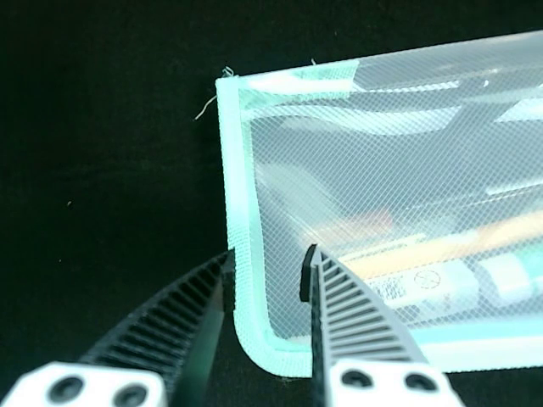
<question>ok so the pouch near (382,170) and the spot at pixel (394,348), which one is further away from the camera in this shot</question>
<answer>The pouch near (382,170).</answer>
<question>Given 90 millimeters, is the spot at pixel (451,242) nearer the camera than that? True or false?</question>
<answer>False.</answer>
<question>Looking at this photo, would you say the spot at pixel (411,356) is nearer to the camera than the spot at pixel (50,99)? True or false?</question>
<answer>True.</answer>
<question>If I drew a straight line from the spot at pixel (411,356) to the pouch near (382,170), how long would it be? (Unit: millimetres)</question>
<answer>I get 91 millimeters.</answer>
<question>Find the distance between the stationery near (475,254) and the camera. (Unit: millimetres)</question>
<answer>Around 155 millimeters.</answer>
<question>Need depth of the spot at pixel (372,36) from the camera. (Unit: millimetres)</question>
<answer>Depth: 167 millimeters.</answer>
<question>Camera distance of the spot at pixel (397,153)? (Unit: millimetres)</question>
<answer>The depth is 159 millimeters.</answer>
